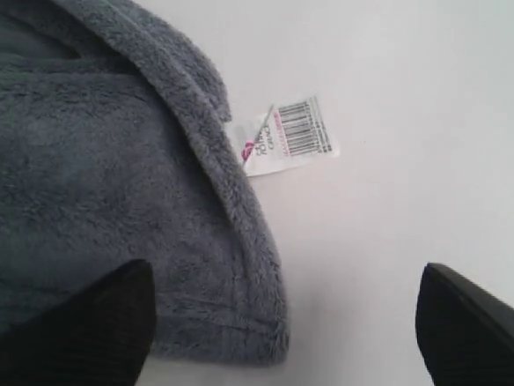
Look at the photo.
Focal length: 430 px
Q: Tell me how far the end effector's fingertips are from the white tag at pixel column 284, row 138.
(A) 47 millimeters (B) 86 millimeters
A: B
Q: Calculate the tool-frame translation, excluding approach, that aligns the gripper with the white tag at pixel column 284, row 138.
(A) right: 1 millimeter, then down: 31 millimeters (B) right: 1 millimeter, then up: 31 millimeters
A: B
